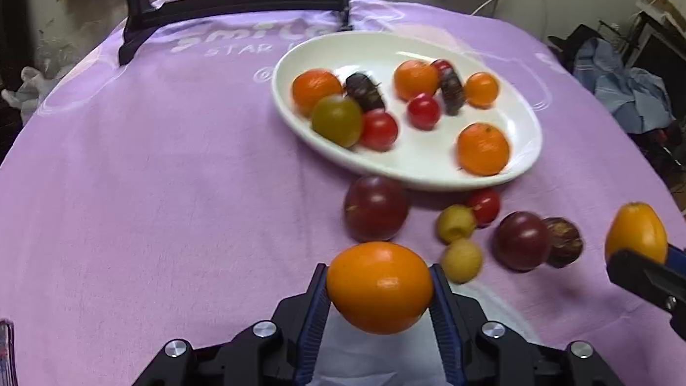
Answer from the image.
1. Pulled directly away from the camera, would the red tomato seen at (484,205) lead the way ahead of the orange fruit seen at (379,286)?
yes
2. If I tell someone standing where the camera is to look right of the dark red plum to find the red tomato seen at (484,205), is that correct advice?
yes
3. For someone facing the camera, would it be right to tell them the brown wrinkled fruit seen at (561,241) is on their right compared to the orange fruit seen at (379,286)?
no
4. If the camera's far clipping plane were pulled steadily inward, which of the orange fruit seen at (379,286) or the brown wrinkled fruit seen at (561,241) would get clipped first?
the brown wrinkled fruit
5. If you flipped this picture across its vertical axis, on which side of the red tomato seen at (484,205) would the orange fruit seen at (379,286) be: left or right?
right
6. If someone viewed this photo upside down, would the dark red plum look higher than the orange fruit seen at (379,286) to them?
no
